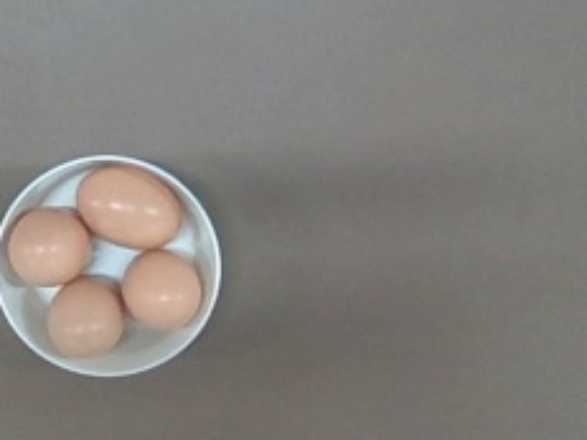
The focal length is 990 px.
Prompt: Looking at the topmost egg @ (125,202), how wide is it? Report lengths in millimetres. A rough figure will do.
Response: It's about 54 mm across.

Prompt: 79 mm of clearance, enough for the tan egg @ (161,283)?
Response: yes

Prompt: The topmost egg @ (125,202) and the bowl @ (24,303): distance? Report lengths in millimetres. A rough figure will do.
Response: I get 81 mm.

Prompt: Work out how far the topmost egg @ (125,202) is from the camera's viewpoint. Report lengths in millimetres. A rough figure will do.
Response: The depth is 515 mm.

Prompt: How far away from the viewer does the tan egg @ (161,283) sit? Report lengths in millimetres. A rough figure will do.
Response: I'd say 516 mm.

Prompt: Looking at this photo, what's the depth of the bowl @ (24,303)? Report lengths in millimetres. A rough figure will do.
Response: Approximately 534 mm.

